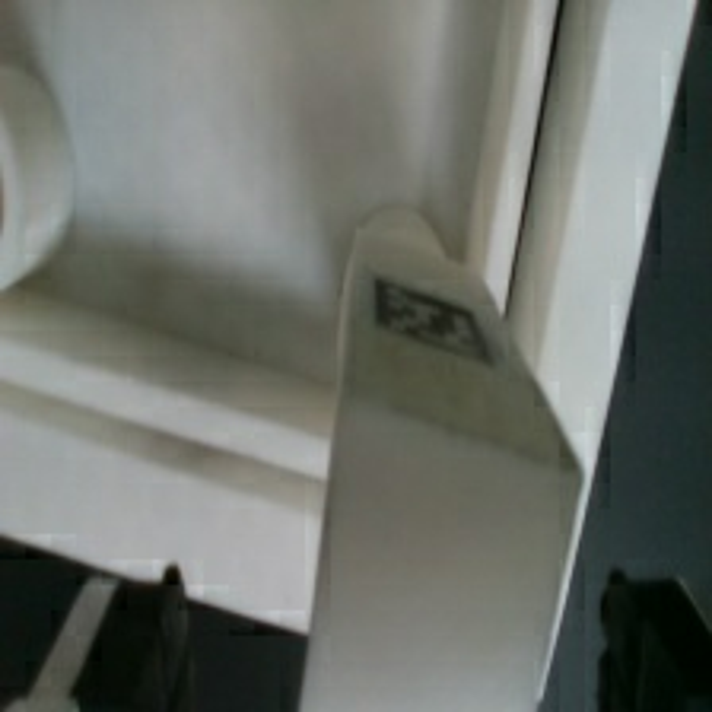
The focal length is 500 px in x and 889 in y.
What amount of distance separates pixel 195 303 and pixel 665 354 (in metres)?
0.15

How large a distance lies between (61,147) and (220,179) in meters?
0.04

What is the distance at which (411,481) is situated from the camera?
0.06 m

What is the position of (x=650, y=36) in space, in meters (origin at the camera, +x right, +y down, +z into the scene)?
(0.070, -0.043, 0.122)

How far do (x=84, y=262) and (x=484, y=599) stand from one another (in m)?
0.14

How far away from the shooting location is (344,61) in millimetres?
146

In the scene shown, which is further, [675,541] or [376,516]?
[675,541]

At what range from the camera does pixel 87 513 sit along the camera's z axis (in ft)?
0.44

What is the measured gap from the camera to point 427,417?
62 millimetres

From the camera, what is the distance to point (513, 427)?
66 millimetres

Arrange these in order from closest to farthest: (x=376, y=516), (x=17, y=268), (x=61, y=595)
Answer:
(x=376, y=516), (x=17, y=268), (x=61, y=595)

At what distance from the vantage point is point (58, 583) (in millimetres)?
169

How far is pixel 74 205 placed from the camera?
0.15 meters

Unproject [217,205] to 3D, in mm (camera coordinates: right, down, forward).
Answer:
(-43, -24, 149)

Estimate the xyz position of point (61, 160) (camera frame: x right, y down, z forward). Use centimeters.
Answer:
(-8.4, -3.0, 14.2)

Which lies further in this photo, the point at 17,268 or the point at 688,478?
the point at 688,478

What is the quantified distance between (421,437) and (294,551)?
8.4cm

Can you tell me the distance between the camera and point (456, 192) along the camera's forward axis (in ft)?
0.49

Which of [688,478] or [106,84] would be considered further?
[688,478]

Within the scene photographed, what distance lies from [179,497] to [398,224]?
2.89 inches

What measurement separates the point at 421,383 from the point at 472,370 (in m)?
0.01

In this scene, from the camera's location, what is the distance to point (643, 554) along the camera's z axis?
174mm

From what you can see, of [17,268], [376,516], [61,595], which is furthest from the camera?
[61,595]
